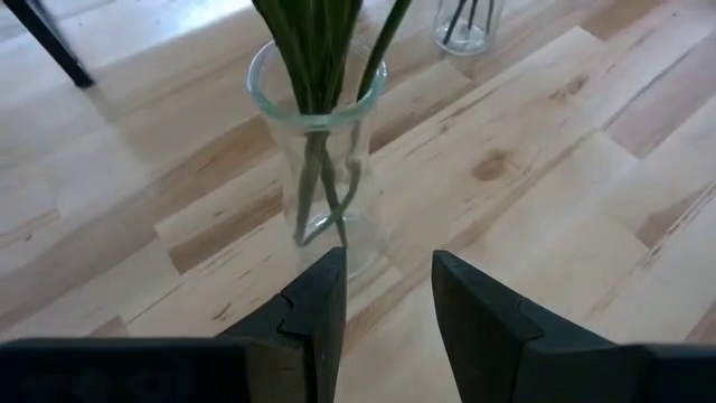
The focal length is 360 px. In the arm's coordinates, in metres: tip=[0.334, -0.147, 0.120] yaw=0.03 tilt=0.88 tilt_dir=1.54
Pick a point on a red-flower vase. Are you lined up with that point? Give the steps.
Red-flower vase: pixel (319, 146)
Spot straight below the gripper: (362, 341)
Error right in the picture ≈ -0.026 m
Error up in the picture ≈ 0.047 m
Picture right, in the arm's axes = (cos(yaw), sin(yaw)) = (cos(0.03), sin(0.03)) = (1.000, 0.030)
Picture up, in the arm's axes = (-sin(yaw), cos(yaw)) = (-0.030, 1.000)
Move = error right * picture right + error up * picture up = -0.026 * (1.000, 0.030) + 0.047 * (-0.030, 1.000) = (-0.027, 0.046) m
New position = tip + move = (0.334, -0.147) + (-0.027, 0.046) = (0.307, -0.101) m
Length of the move = sqrt((-0.027)^2 + 0.046^2) = 0.053 m
Lined up (within 0.02 m)? 0.053 >= 0.02, so no
